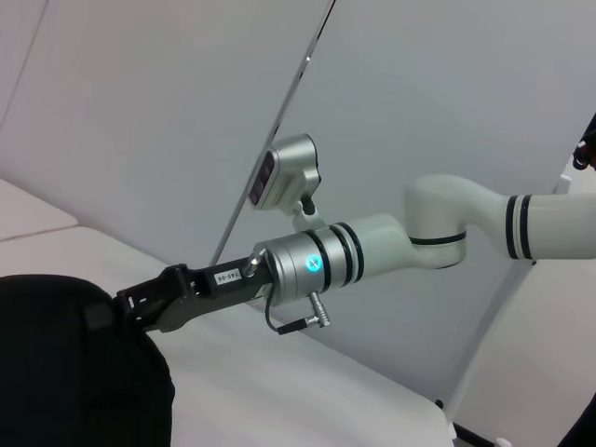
1. Which lies at the greater depth: pixel (x=489, y=377) or pixel (x=185, y=253)? Answer in a sentence.
Pixel (x=489, y=377) lies farther out.
2. Please identify which of pixel (x=562, y=286) and pixel (x=279, y=229) is nearest the camera. Answer in a sentence.
Pixel (x=279, y=229) is nearer the lens.
3. Where along the depth axis is pixel (x=161, y=114), counting from the camera? Answer in a sentence.
The camera is 79.4 cm from pixel (x=161, y=114).
4. I want to know how far pixel (x=502, y=226) is from the camera. Tell me briefly.
50.7 cm from the camera.
5. What's the camera's distance to pixel (x=472, y=406)? Answer in a sentence.
Its depth is about 244.6 cm.
6. How far does pixel (x=489, y=377) sit from pixel (x=279, y=229)? Tell me briefly.
About 194.3 cm.
